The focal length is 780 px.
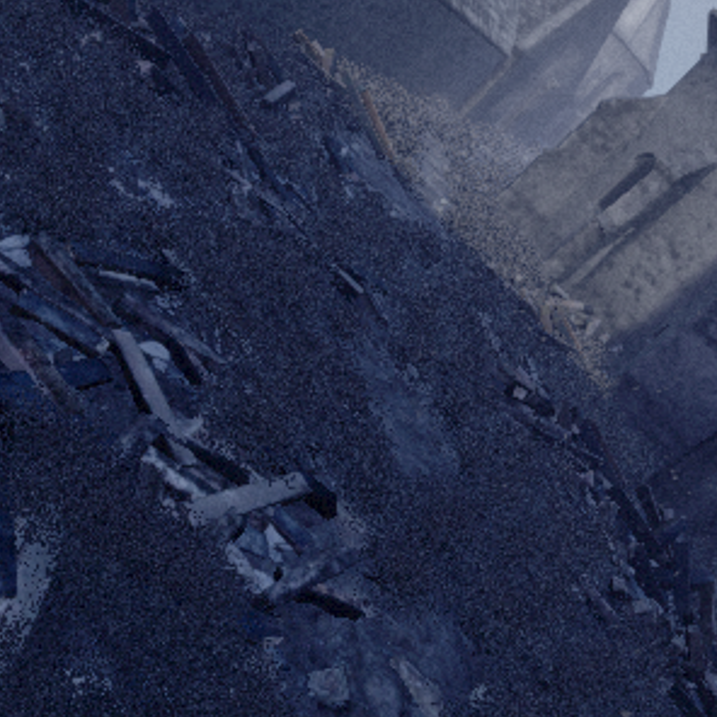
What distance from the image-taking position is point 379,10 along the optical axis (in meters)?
19.3

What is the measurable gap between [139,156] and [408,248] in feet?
19.6

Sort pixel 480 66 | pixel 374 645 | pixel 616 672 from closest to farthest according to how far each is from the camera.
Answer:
pixel 374 645 → pixel 616 672 → pixel 480 66

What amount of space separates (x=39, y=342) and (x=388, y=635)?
348cm

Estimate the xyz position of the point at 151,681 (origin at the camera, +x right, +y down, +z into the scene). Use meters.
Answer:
(-1.18, 1.86, 4.30)

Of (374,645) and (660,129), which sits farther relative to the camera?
(660,129)

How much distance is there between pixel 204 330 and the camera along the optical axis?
7.22 metres

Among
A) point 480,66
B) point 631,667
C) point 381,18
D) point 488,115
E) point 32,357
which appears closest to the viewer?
point 32,357

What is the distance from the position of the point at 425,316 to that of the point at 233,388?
481 centimetres

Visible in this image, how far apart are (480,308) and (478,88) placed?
18.1 m

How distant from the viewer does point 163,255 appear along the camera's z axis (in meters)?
7.59

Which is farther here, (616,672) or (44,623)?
(616,672)

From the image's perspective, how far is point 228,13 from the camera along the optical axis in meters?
14.9

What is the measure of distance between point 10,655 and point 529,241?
1921 centimetres

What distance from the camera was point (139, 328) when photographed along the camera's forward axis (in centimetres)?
673

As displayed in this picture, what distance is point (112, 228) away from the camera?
23.4 ft

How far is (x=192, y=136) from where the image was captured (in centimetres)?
933

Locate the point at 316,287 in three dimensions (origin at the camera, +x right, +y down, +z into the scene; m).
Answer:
(-0.49, -0.81, 9.51)

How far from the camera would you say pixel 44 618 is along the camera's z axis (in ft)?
12.8

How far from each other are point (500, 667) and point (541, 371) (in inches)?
318

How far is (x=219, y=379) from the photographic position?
6.65 meters

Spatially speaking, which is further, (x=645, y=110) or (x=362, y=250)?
(x=645, y=110)

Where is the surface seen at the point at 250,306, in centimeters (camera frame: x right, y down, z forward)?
(-103, -46, 766)
